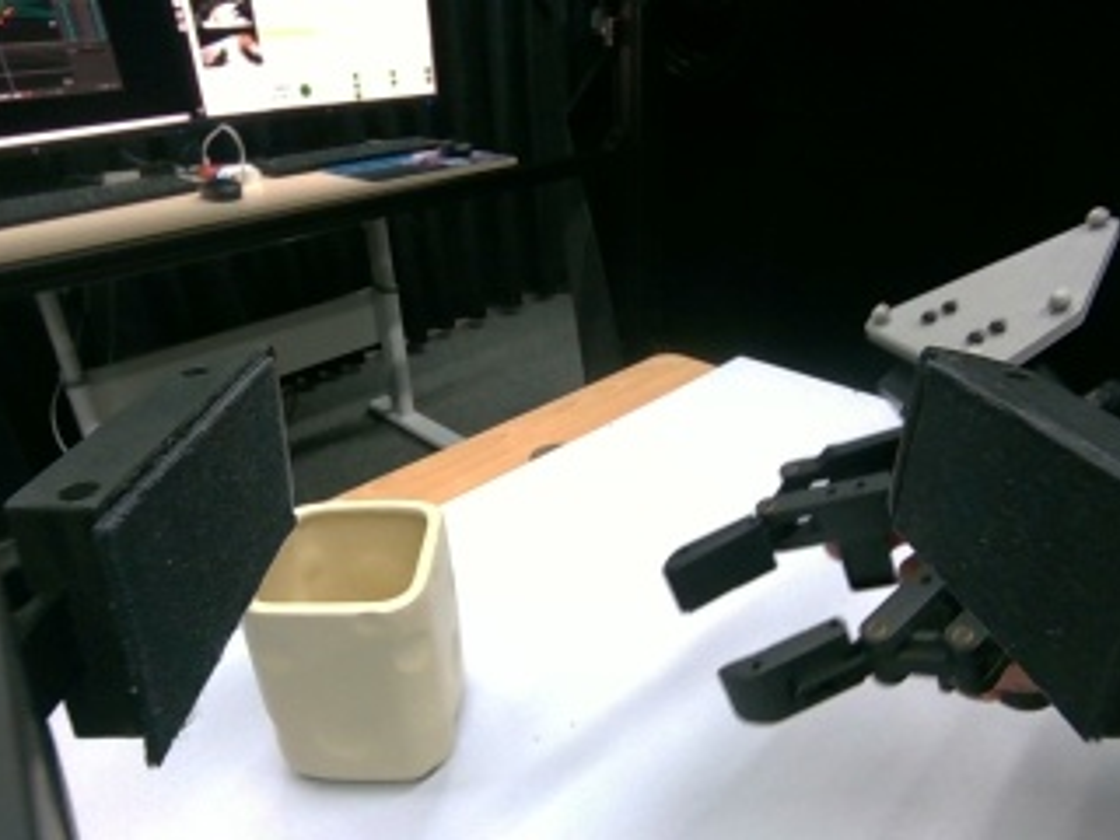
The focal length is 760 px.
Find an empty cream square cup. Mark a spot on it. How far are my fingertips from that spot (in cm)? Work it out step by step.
Where the fingertips would meet: at (608, 463), depth ≈ 11.2 cm
Empty cream square cup: at (358, 638), depth ≈ 30.4 cm
Forward = object depth - fingertip depth = 30.4 - 11.2 = 19.2 cm
Right of the fingertips ≈ -8.2 cm
Down from the fingertips ≈ 8.2 cm
Total distance = √(forward² + right² + down²) = √(19.2² + (-8.2)² + 8.2²) = 22.4 cm
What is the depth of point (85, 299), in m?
1.73
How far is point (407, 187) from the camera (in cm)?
135.5
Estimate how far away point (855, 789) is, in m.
0.34
